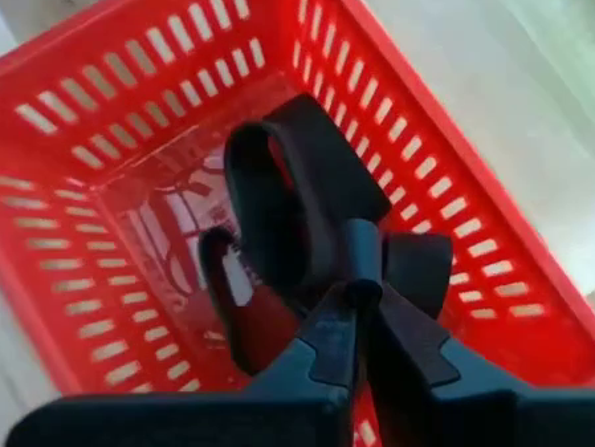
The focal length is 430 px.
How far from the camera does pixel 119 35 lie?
12.3 cm

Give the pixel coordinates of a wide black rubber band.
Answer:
(288, 187)

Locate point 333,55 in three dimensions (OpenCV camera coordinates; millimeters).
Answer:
(11, -52, 132)

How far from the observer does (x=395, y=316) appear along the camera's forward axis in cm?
8.1

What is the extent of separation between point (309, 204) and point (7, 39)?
0.488ft

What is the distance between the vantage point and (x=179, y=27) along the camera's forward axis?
0.440ft

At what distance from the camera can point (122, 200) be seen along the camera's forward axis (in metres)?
0.164

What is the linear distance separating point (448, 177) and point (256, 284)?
0.252 ft

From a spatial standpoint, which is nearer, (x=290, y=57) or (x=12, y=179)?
(x=12, y=179)

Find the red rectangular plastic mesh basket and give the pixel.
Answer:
(11, 254)

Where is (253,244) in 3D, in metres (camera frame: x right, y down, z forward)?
(-0.013, 0.006, 0.133)

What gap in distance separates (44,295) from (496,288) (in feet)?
0.401

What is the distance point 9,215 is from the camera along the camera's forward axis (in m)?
0.118

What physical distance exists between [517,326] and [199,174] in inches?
4.72

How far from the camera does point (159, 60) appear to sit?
0.137 meters

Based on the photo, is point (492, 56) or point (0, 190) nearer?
point (0, 190)

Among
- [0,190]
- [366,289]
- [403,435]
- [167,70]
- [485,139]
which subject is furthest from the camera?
[485,139]

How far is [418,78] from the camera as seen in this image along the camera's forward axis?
11.0 centimetres

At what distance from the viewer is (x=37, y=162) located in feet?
0.459
